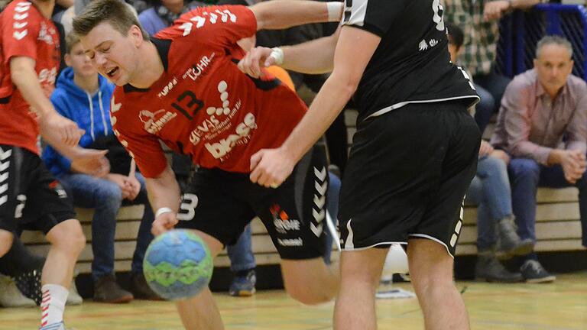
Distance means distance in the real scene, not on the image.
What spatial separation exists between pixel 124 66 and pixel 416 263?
62.5 inches

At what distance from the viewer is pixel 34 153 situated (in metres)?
10.9

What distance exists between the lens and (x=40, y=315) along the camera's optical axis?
1290 cm

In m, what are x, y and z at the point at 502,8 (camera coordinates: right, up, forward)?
(1.92, 1.43, 17.47)

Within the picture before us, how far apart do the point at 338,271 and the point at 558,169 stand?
7815mm

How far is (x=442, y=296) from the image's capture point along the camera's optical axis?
268 inches

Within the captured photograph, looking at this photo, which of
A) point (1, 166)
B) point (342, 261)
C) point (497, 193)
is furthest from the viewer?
point (497, 193)

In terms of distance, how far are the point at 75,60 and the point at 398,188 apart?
24.2 feet

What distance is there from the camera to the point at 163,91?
808 cm

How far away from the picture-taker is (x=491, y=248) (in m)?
16.4

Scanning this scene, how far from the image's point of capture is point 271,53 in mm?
7430

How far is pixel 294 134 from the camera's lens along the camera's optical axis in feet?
21.7

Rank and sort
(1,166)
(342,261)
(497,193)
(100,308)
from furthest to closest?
(497,193) → (100,308) → (1,166) → (342,261)

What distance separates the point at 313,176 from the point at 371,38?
7.62 feet

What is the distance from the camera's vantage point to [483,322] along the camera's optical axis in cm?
1152

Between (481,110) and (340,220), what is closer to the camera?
(340,220)

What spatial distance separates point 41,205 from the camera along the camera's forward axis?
10859 mm

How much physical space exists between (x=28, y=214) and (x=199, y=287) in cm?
380

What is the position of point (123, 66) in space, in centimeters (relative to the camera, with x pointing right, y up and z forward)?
(-70, 40, 782)

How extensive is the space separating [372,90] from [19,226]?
240 inches

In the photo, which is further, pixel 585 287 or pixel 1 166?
pixel 585 287

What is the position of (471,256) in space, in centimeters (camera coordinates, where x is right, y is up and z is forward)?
(160, -82, 1709)
